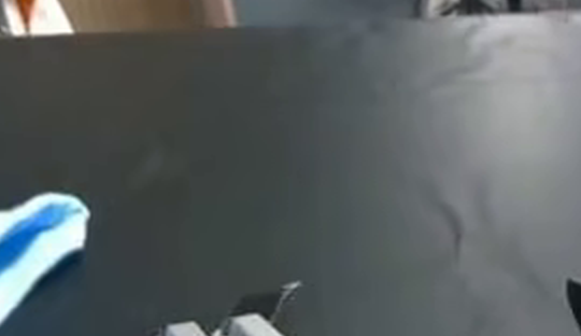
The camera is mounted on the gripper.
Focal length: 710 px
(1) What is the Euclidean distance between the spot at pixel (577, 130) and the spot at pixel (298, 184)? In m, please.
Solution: 0.18 metres
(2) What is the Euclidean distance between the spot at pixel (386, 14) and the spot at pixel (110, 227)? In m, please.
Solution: 2.75 metres
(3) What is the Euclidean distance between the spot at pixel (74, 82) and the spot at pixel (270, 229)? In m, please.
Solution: 0.28 metres
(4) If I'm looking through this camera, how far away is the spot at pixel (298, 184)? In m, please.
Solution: 0.42 metres
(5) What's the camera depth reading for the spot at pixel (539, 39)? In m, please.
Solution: 0.55 metres
